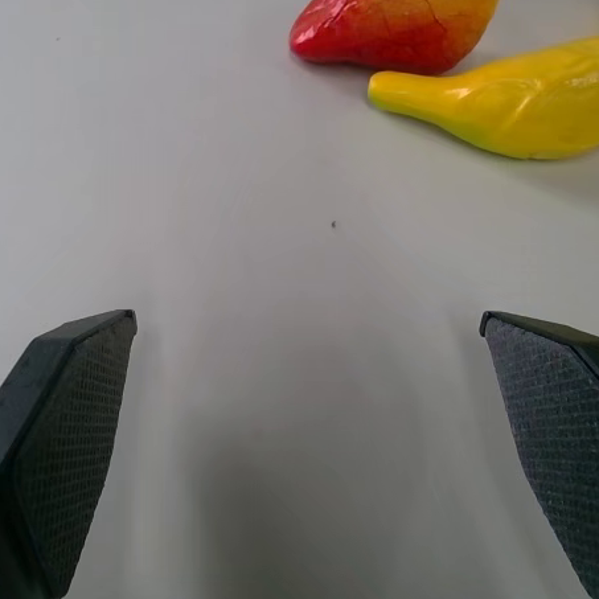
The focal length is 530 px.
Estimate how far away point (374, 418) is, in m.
0.108
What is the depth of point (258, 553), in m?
0.092
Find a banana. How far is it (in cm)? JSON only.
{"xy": [540, 93], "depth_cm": 15.0}
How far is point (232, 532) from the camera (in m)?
0.094
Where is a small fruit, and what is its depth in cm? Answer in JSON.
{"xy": [402, 19], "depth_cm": 16.5}
